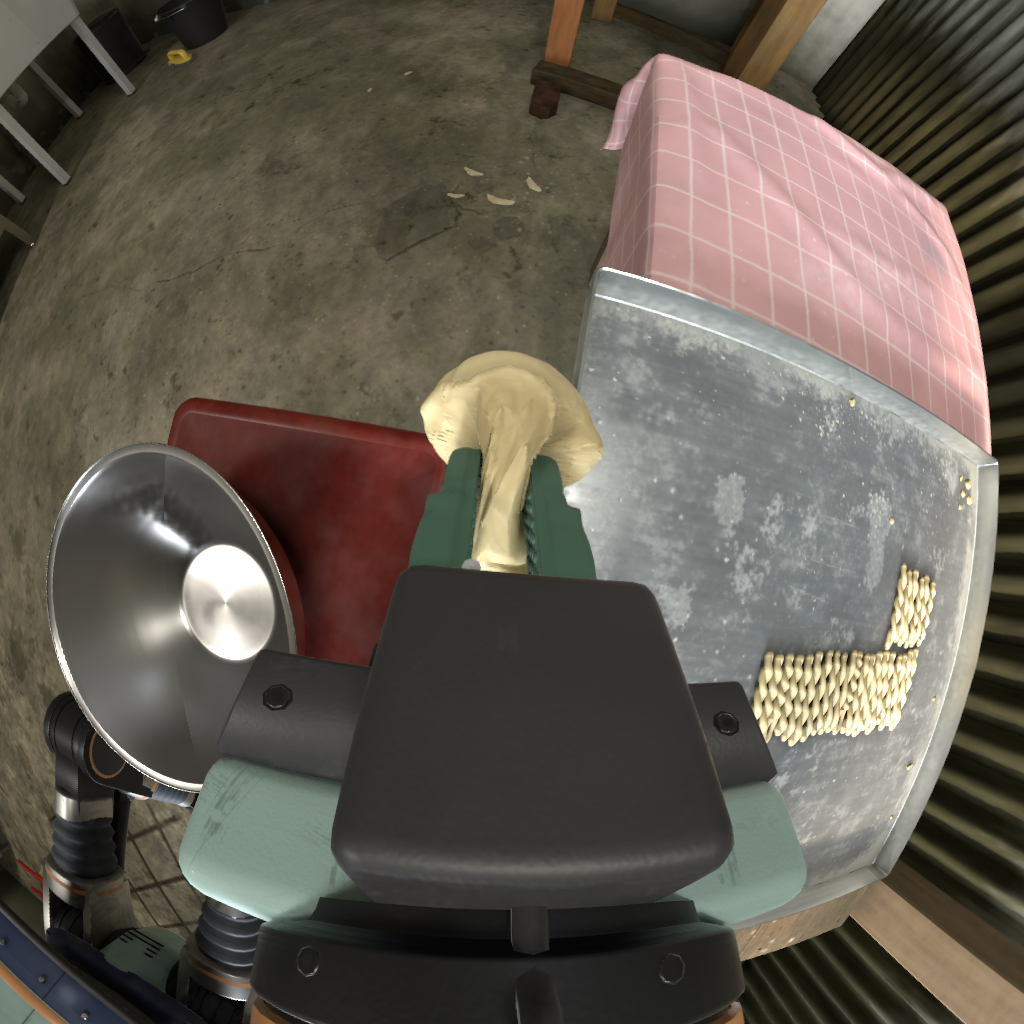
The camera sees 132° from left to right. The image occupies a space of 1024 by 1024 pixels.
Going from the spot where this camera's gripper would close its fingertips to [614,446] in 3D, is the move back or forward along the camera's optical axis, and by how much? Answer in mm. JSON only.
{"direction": "forward", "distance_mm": 103}

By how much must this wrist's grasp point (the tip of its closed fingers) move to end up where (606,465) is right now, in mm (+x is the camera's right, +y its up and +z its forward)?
(62, 13, 102)

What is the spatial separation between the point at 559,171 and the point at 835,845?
1.27m

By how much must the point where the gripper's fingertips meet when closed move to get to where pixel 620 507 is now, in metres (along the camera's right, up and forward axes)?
(0.071, -0.013, 0.102)

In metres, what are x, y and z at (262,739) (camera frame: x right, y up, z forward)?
(-0.033, -0.030, 0.047)

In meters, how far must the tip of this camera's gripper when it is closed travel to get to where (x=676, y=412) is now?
0.16

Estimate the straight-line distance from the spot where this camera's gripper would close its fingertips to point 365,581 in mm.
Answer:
241

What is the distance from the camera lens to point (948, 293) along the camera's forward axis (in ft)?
1.04

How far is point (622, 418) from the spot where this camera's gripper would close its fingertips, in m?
0.14

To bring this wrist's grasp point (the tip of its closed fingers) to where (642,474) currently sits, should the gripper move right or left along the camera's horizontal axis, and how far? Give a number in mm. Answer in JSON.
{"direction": "right", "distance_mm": 86}

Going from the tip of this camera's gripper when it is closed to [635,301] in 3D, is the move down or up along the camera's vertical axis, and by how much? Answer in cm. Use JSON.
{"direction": "up", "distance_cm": 12.7}

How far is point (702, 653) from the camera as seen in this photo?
0.27 m

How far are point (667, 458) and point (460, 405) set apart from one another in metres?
0.17

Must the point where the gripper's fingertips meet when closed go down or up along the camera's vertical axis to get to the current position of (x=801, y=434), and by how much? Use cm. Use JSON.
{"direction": "up", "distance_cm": 4.3}

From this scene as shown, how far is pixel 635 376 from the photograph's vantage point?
0.27 m

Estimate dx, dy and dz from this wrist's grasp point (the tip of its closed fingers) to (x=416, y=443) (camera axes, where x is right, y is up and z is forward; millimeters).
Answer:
(-77, 42, 196)

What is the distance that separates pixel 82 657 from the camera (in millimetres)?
239

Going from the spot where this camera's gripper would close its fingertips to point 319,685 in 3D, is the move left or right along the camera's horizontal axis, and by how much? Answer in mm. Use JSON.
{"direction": "left", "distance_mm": 24}

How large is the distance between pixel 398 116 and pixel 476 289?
2.021 ft

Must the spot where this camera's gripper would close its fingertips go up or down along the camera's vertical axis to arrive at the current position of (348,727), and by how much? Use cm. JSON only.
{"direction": "down", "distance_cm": 4.4}
